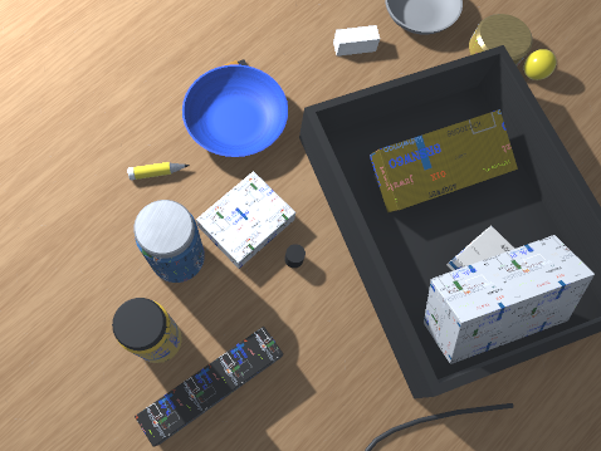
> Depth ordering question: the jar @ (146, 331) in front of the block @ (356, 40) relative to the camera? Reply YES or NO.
YES
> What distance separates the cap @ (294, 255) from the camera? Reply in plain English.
0.658 meters.
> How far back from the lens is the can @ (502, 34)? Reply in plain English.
Depth: 0.811 meters.
